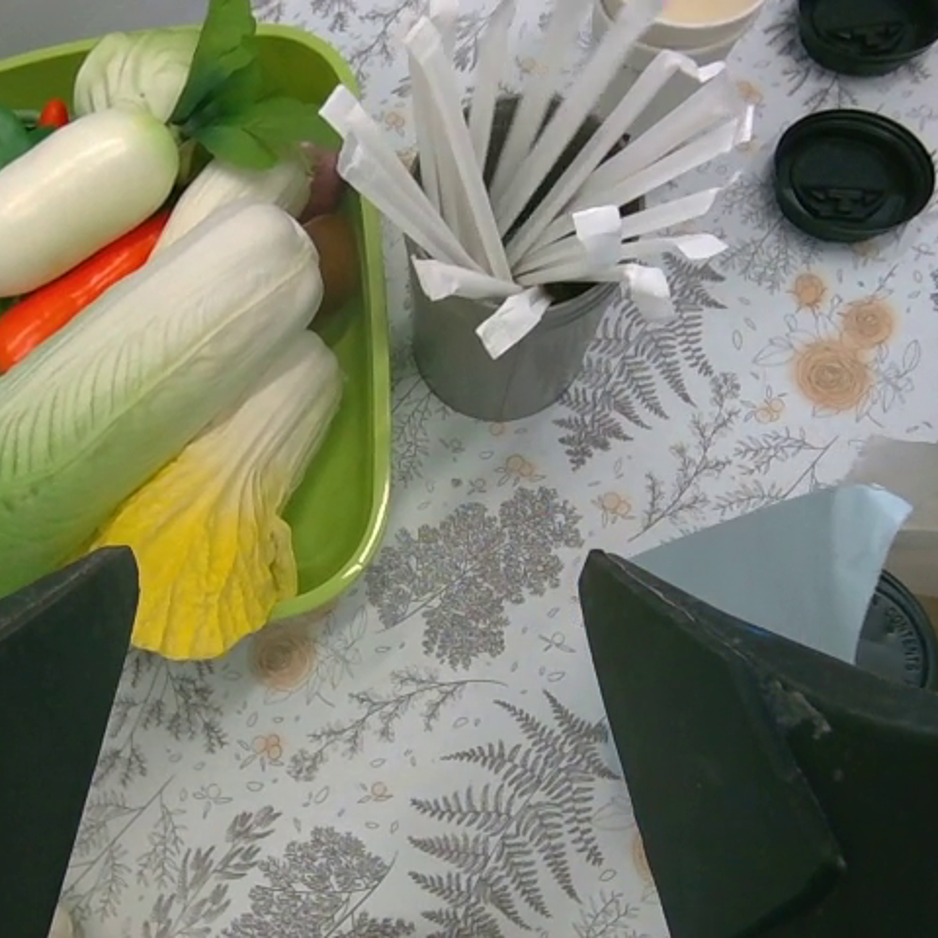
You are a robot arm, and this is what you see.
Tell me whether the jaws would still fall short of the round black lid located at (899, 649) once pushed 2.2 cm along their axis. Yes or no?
Yes.
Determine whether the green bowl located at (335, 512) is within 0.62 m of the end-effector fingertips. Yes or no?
Yes.
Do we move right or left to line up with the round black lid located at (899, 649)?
Right.
